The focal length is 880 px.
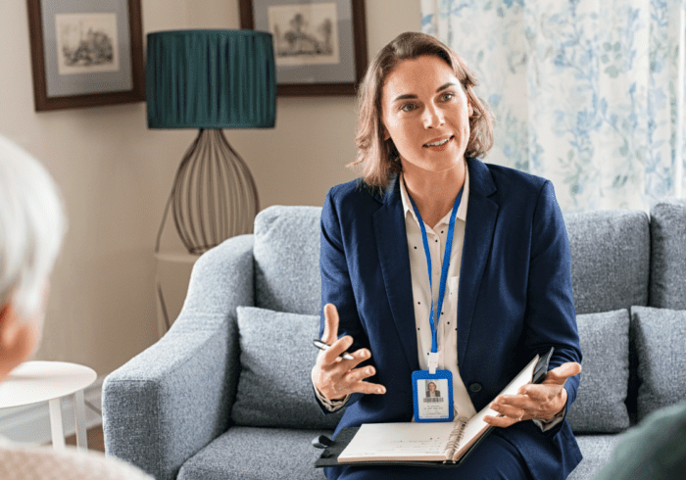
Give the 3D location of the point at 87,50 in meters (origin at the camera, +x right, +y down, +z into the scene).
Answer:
(-0.99, -0.74, 3.46)

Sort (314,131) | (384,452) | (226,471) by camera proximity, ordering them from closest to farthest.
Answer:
(384,452) → (226,471) → (314,131)

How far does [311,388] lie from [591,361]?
2.35 ft

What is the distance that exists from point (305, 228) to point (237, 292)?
0.87 ft

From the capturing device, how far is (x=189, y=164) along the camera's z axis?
3.98m

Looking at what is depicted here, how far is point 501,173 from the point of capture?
2.04 metres

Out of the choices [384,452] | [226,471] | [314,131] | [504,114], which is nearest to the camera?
[384,452]

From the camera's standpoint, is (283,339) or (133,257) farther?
(133,257)

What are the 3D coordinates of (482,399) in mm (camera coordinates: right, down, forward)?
(303, 346, 1911)

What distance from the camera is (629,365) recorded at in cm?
225

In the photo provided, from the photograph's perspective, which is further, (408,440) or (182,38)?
(182,38)

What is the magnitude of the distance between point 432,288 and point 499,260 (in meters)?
0.16

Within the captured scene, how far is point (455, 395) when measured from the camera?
6.35 ft

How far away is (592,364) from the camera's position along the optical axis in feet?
7.15

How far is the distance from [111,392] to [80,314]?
61.6 inches

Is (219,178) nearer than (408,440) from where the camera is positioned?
No

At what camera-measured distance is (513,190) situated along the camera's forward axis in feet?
6.51

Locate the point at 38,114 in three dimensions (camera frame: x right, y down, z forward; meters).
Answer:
(-1.14, -0.47, 3.33)

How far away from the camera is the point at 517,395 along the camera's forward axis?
1709 mm

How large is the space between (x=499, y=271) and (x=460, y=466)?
426mm

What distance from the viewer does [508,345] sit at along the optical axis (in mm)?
1919

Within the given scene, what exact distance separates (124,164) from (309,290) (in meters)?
1.53

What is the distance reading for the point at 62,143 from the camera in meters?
3.43
